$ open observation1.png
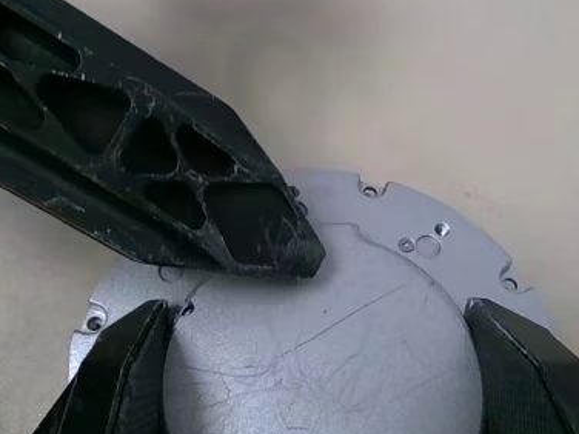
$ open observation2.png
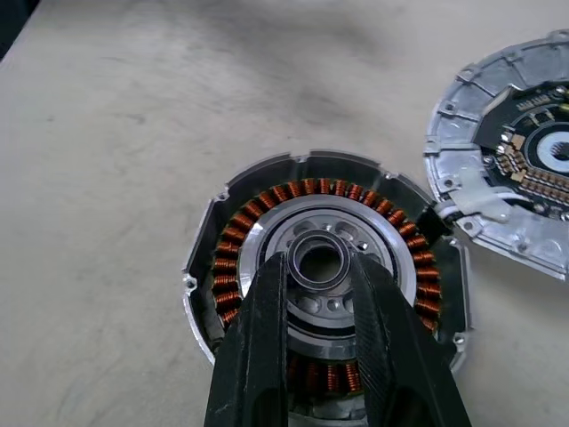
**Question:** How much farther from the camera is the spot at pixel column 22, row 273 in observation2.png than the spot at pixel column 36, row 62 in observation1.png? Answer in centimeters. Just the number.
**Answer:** 3.8

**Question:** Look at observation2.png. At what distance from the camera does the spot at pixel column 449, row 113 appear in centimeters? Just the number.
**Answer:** 12.6

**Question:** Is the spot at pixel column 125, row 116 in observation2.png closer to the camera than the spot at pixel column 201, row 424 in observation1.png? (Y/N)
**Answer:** N

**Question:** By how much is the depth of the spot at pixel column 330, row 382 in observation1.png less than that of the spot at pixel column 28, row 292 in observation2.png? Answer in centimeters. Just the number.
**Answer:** 2.1

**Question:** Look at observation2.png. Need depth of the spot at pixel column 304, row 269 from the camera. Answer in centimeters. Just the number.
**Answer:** 11.2

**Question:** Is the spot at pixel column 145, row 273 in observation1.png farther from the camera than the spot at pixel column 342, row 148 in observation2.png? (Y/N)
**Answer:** N

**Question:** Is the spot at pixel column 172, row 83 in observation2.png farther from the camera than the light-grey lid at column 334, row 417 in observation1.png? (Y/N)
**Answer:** Y

